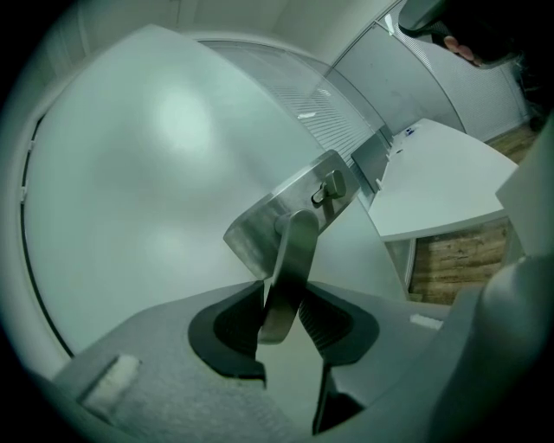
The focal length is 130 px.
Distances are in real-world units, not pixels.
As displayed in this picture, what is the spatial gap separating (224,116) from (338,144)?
21.54 inches

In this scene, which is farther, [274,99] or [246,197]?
[274,99]

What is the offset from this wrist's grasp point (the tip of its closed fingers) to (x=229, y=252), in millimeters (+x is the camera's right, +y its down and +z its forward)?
(-119, 25, 172)

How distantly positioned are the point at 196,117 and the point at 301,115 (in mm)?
448

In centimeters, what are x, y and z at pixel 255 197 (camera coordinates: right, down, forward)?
(-5.9, -5.2, 33.2)

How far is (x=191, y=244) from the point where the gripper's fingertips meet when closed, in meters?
0.24

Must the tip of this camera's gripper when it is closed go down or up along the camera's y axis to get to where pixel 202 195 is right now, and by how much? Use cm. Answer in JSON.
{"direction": "up", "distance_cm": 10.5}

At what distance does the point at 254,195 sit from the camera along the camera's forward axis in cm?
33.2

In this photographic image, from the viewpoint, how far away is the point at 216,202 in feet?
0.95

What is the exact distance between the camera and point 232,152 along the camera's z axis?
330 millimetres

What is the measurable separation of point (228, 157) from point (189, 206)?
16.5 centimetres

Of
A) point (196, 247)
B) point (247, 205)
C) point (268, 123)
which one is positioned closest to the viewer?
point (196, 247)

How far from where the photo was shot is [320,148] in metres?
0.50

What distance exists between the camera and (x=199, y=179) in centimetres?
28.3

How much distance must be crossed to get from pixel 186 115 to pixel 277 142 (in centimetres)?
30.9

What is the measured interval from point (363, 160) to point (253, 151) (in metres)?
0.56

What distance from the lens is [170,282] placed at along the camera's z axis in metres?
0.21

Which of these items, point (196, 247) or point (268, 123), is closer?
point (196, 247)

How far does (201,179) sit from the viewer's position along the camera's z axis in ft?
0.93

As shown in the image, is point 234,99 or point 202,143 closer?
point 202,143

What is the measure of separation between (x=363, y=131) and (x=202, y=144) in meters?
1.16

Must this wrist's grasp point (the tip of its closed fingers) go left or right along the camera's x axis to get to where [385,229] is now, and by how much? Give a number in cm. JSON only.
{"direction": "right", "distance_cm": 34.9}

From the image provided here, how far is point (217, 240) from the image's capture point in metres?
0.28

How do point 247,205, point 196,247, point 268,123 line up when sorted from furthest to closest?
point 268,123 > point 247,205 > point 196,247

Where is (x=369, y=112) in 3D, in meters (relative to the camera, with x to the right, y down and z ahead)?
(1.115, -1.299, 1.151)

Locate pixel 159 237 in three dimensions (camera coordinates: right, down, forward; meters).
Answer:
(-0.259, 0.043, 0.224)

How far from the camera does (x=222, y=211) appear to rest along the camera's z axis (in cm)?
29.2
